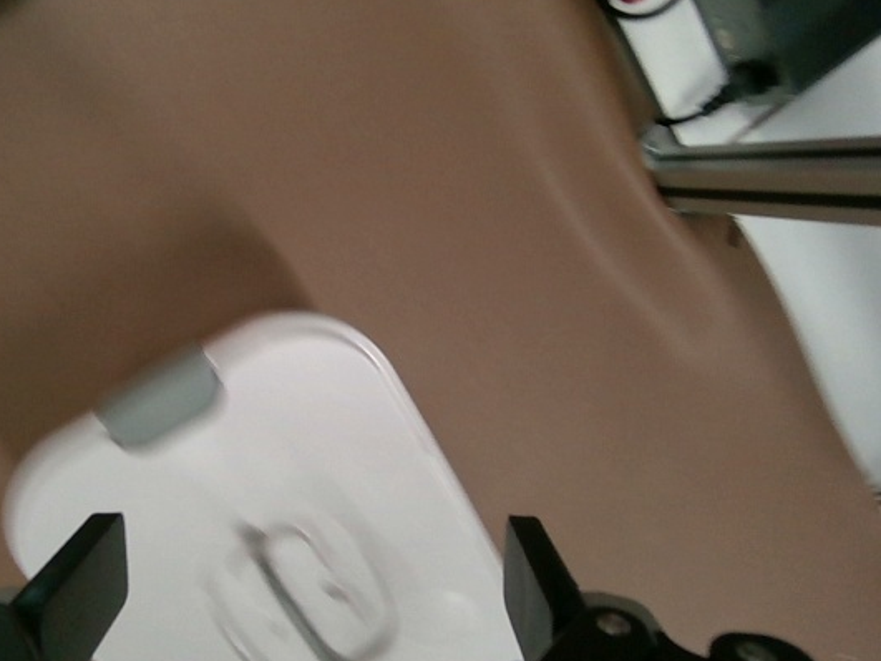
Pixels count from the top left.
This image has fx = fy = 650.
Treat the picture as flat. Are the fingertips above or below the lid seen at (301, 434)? below
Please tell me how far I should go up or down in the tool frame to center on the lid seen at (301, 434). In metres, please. down by 0.029
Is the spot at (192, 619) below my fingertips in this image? yes
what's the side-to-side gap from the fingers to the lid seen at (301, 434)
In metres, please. left by 0.021
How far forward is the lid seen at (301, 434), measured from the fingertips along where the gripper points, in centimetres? 20.5
